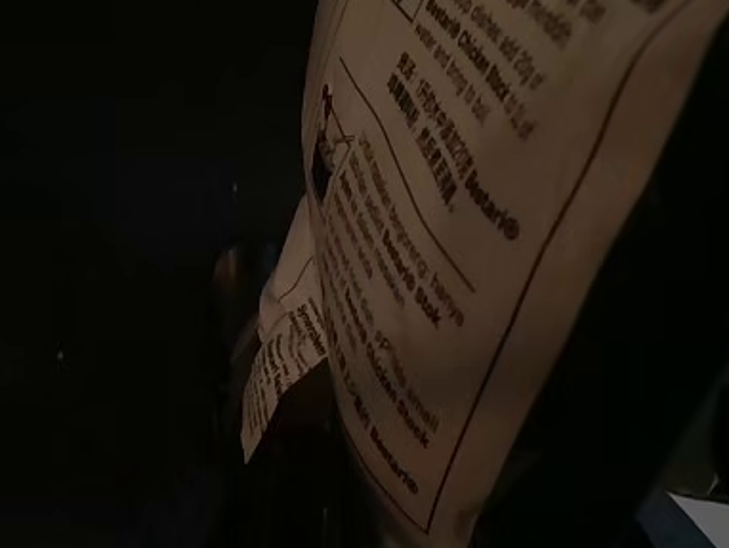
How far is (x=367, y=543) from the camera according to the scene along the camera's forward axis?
0.262ft

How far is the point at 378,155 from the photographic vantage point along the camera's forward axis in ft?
0.239

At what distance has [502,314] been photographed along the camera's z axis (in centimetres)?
5.8

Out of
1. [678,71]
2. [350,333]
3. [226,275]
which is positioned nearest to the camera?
[678,71]

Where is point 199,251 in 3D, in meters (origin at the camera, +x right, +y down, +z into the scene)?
(-0.122, -0.016, 0.565)

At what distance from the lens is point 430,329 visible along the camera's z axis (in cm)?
6.4

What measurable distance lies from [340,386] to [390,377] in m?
0.011

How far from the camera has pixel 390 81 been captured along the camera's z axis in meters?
0.073

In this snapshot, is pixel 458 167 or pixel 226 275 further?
pixel 226 275

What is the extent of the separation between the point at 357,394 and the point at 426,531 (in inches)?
0.59

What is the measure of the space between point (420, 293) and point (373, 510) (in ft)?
0.085

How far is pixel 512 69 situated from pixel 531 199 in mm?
11

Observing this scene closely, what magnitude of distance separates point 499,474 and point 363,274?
0.023 m

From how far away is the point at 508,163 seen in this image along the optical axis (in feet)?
0.194

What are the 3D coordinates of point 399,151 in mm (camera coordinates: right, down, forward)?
(3, -11, 70)

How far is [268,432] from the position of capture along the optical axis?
0.270ft

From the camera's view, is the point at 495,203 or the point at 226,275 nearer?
the point at 495,203

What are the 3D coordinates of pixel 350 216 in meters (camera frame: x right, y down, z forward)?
(-0.001, -0.006, 0.077)

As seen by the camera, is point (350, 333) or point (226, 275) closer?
point (350, 333)

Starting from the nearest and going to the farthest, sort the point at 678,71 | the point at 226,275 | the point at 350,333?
the point at 678,71, the point at 350,333, the point at 226,275

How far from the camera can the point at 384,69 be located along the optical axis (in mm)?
75

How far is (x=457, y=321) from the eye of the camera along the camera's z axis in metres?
0.062
